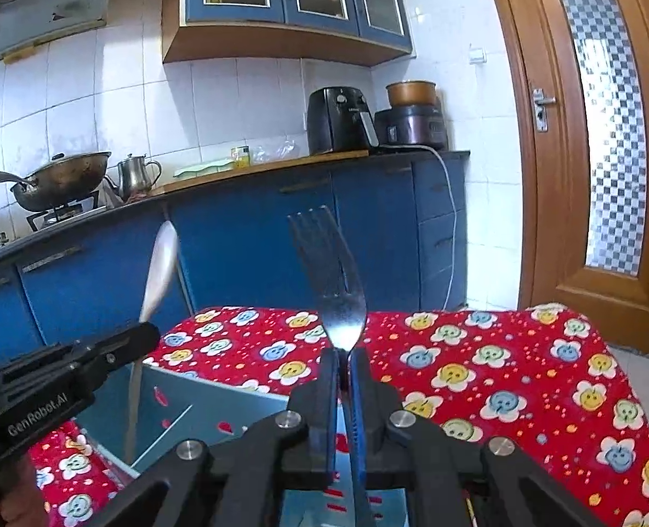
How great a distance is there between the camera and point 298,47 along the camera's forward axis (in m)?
1.121

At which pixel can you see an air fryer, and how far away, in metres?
(340,119), 1.097 metres

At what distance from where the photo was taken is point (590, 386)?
7.83 inches

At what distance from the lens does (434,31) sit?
1.169 m

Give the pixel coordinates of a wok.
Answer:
[63, 180]

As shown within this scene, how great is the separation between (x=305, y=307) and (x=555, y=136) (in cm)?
114.2

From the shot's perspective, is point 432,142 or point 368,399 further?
point 432,142

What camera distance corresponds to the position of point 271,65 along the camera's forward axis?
47.58 inches

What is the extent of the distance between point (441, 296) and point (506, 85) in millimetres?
991

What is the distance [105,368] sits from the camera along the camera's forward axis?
124 millimetres

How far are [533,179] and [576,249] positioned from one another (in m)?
0.340

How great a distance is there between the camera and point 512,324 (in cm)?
32.0

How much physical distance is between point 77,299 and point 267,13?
1035mm

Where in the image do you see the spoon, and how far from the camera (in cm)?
[160,274], 17.4 cm

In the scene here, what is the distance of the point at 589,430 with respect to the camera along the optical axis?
0.514ft

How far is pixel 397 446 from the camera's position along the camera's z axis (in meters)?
0.070

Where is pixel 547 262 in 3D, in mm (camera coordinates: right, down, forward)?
(949, -15, 1129)

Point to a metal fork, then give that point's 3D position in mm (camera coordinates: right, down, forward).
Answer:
(335, 274), at (5, 5, 137)

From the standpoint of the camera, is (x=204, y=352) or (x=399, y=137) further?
(x=399, y=137)

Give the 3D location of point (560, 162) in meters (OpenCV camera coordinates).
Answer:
(0.918, -0.412, 0.965)
